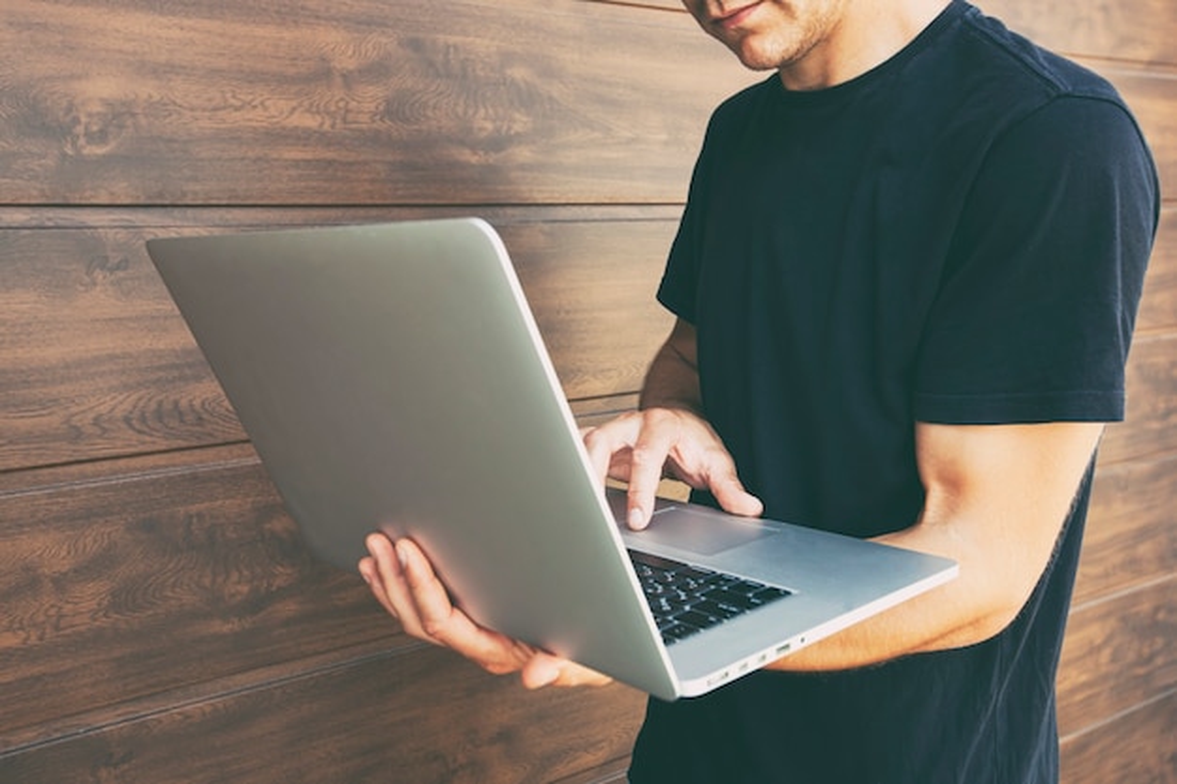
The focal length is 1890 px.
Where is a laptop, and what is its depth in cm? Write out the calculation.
Pixel: (493, 455)
Edges: (149, 241), (798, 647)
Size in pixels = √((798 - 149)² + (647 - 241)²) = 766 px
Physical size ≈ 42.1 cm
Depth = focal length · physical size / size in pixels = 1890 · 42.1 / 766 = 103.9 cm
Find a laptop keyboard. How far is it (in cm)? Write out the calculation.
Pixel: (696, 595)
Edges: (642, 589), (788, 595)
Size in pixels = √((788 - 642)² + (595 - 589)²) = 146 px
Physical size ≈ 8.5 cm
Depth = focal length · physical size / size in pixels = 1890 · 8.5 / 146 = 110.0 cm
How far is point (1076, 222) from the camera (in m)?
1.15
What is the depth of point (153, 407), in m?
1.52
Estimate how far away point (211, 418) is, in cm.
154.5
